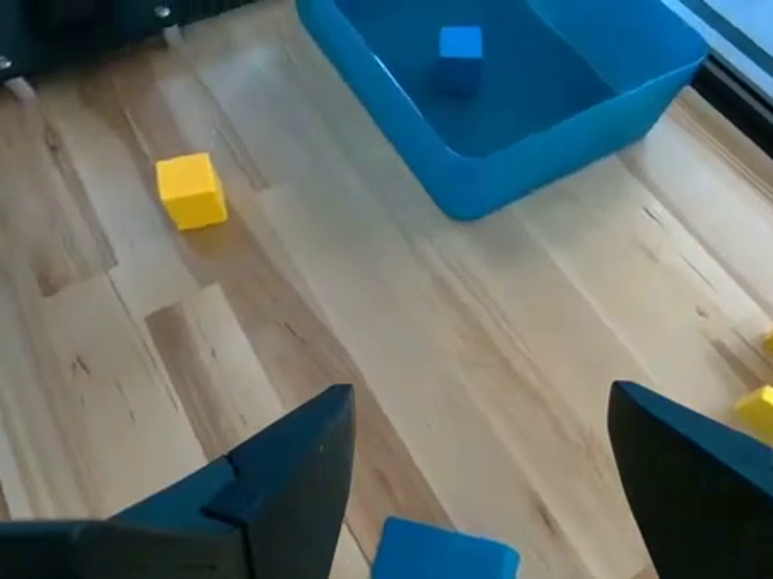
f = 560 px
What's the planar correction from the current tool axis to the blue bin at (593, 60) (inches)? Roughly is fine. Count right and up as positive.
+4, +3

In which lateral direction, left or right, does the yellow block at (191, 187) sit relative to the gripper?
left

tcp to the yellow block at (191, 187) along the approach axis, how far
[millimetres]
222

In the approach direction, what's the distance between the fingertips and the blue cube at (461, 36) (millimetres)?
320

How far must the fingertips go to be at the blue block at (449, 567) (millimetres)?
166

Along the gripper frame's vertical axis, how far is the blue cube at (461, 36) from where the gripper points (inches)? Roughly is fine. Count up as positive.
+4

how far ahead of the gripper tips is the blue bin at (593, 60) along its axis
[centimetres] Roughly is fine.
35

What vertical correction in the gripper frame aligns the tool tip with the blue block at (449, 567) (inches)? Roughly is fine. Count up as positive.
-5

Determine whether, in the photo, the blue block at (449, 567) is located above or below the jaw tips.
below

